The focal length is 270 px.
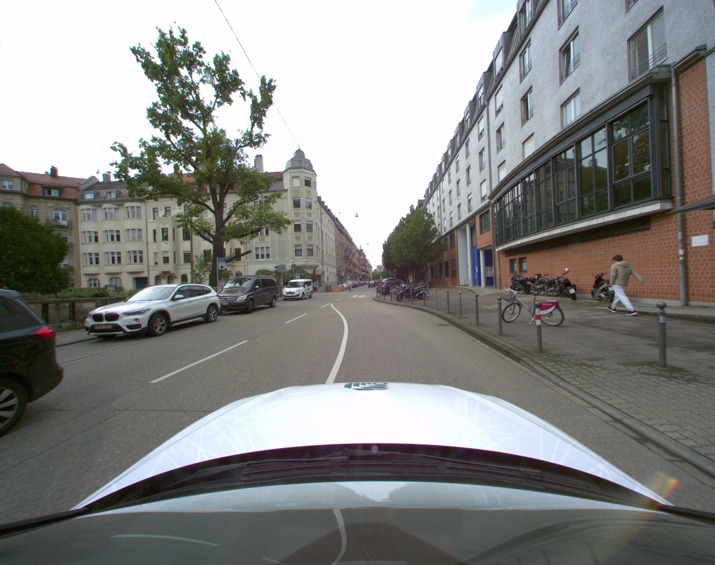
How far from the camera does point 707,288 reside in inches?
302

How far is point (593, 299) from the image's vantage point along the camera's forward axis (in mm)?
11320

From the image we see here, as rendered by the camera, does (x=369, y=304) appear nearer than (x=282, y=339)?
No

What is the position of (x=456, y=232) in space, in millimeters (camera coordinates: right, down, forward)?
(11454, -5766, 32487)

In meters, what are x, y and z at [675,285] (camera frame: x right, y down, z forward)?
(9.99, 0.15, 8.55)

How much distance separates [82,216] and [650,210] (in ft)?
214

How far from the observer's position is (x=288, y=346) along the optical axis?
22.0ft

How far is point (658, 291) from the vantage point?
356 inches

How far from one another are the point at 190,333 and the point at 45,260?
460 inches

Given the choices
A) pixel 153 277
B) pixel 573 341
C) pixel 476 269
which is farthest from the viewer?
pixel 153 277

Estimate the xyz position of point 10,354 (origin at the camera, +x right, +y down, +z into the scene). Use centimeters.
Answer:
(-379, 79, 288)

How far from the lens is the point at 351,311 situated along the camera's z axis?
46.3 feet

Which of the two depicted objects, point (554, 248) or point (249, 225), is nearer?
point (554, 248)

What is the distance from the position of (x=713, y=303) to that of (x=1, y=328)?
47.5ft

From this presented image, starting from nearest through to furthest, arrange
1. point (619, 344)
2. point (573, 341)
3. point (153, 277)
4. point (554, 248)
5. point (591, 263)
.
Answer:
1. point (619, 344)
2. point (573, 341)
3. point (591, 263)
4. point (554, 248)
5. point (153, 277)

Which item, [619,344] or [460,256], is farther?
[460,256]

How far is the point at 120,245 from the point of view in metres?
43.2

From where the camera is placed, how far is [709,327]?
5.71 meters

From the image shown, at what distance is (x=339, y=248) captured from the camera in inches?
2785

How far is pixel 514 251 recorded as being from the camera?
61.9 ft

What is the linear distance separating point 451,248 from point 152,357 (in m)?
34.1

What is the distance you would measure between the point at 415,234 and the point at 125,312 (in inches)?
1128

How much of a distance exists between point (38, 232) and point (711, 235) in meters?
27.2
